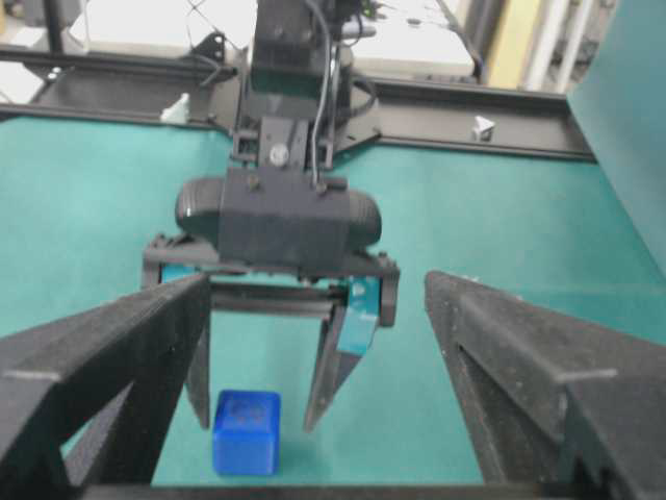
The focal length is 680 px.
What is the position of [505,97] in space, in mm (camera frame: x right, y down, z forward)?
(224, -207, 860)

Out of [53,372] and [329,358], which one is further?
[329,358]

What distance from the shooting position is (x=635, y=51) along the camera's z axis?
728mm

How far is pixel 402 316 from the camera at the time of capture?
562mm

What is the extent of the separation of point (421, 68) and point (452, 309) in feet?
3.10

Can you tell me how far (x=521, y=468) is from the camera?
0.12 meters

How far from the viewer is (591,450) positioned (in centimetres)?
8.5

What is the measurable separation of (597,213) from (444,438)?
359mm

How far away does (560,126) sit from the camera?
33.48 inches

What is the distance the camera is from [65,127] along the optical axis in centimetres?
70.9

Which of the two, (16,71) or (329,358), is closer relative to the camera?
(329,358)

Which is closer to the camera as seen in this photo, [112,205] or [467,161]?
[112,205]

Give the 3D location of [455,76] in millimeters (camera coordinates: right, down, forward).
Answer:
(196, -285, 1053)

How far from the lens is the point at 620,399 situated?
85mm

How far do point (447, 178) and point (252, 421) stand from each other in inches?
16.65

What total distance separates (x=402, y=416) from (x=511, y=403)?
367 millimetres

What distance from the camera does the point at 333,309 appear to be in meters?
0.34

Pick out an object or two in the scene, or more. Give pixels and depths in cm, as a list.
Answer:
- block (247, 431): 37.8 cm
- black frame rail (468, 125): 81.7 cm
